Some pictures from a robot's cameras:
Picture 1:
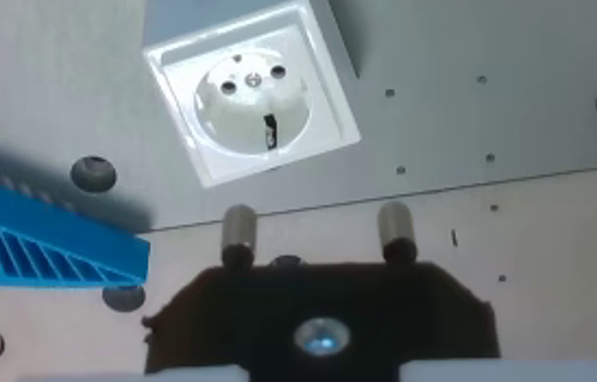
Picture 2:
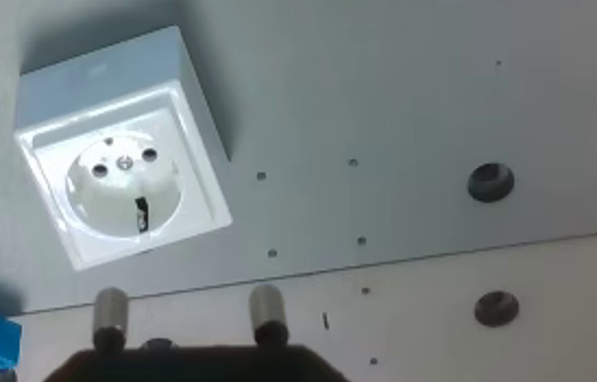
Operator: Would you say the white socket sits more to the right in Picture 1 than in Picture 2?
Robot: Yes
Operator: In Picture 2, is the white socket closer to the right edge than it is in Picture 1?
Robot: No
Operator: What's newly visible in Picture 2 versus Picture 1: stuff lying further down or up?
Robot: Up
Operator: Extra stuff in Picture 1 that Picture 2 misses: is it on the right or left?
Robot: Left
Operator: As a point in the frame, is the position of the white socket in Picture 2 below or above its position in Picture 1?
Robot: Below
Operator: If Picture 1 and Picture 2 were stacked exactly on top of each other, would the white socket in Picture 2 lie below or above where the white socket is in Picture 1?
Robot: Below
